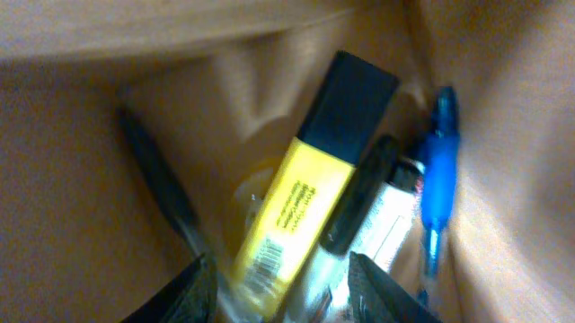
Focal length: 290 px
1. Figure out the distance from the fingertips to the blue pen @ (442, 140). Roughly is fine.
7 cm
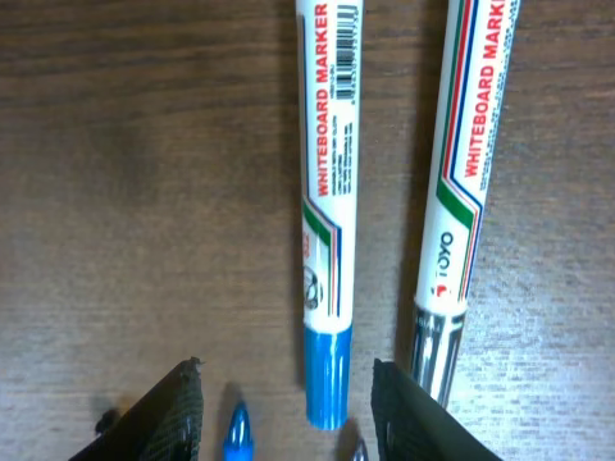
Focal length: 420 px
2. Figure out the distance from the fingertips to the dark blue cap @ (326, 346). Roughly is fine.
3 cm
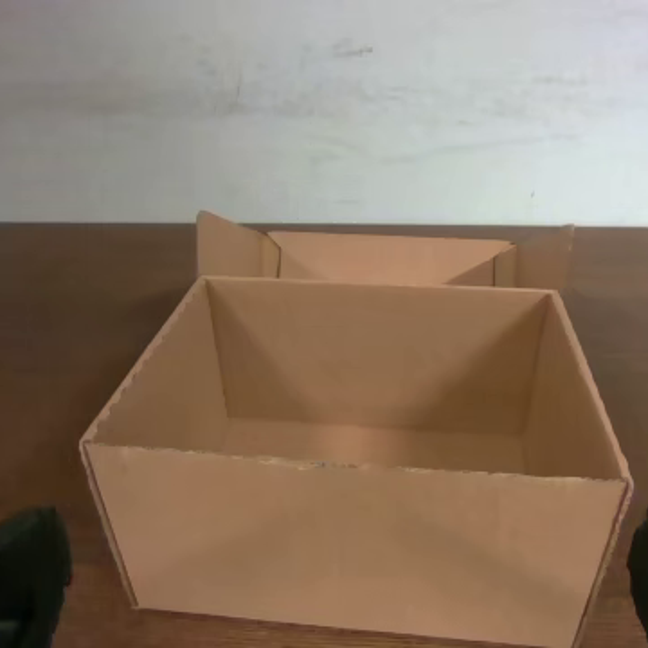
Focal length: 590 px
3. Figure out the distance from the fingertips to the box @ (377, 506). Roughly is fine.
12 cm
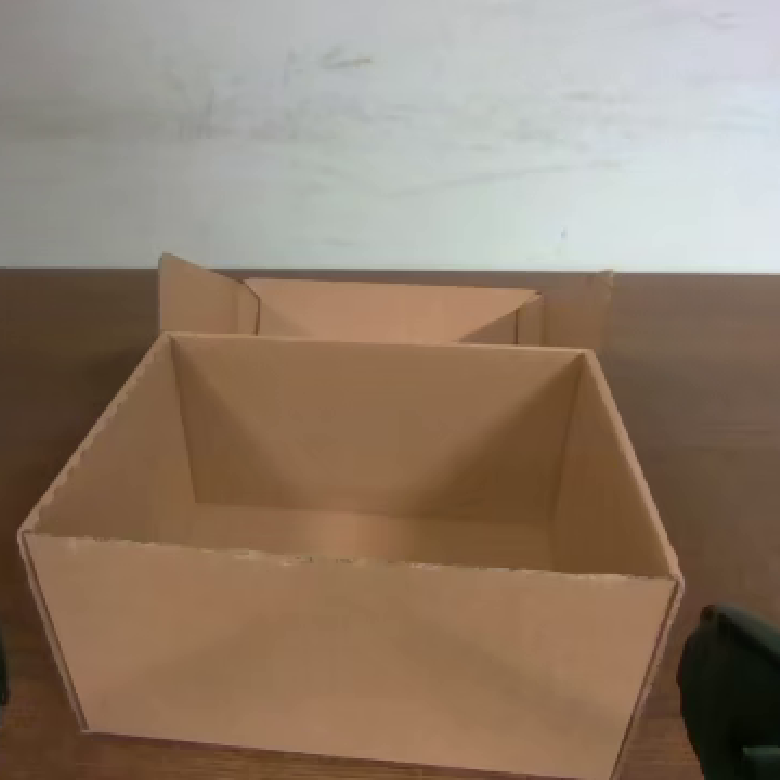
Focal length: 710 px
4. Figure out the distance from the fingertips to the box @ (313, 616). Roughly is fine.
13 cm
